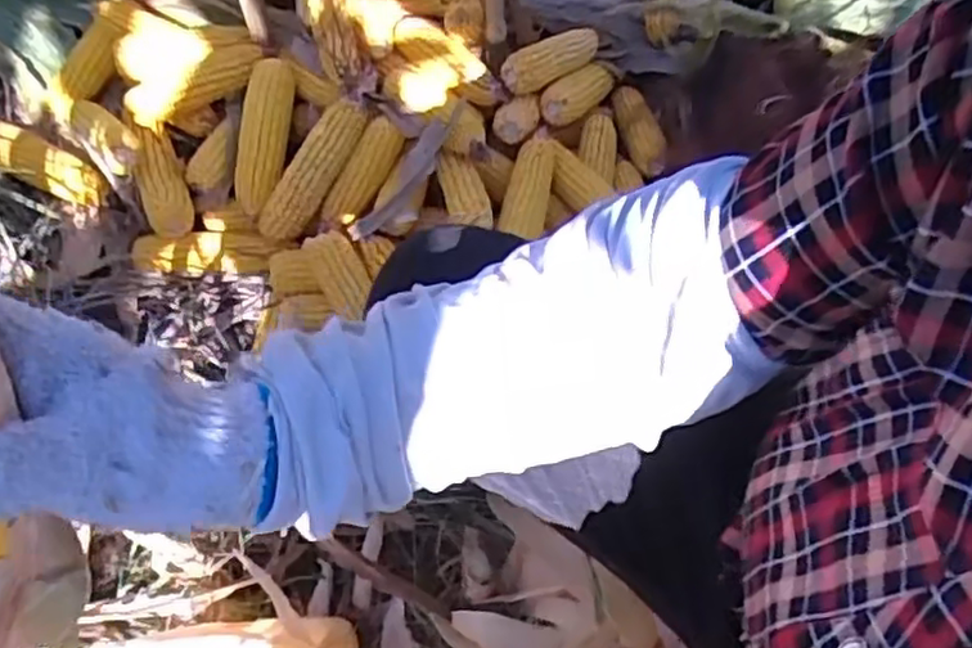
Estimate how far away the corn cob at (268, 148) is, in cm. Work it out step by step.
Edges: (274, 57), (252, 221)
True span ≈ 19.4 cm
Span in the image = sqrt((274 - 252)^2 + (221 - 57)^2) = 165 px
Focal length ≈ 810 px
Depth = focal length * true span / span in the image = 810 * 19.4 / 165 = 95.2 cm
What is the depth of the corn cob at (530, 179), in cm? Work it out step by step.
Edges: (542, 130), (523, 240)
True span ≈ 13.1 cm
Span in the image = sqrt((542 - 523)^2 + (240 - 130)^2) = 112 px
Depth = focal length * true span / span in the image = 810 * 13.1 / 112 = 94.7 cm
